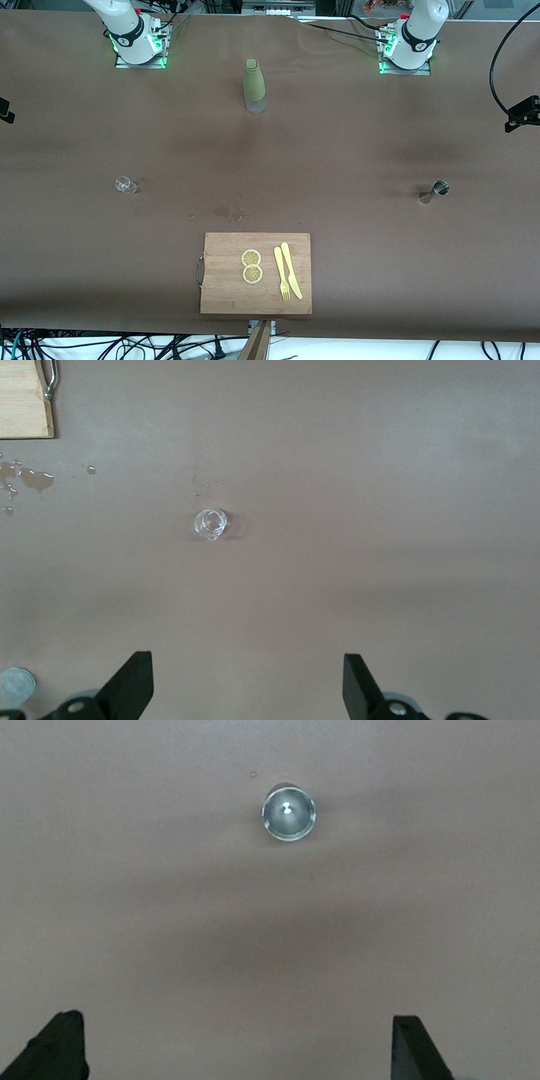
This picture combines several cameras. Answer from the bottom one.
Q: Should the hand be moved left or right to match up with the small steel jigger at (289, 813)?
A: Right
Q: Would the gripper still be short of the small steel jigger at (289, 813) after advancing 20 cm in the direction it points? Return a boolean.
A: True
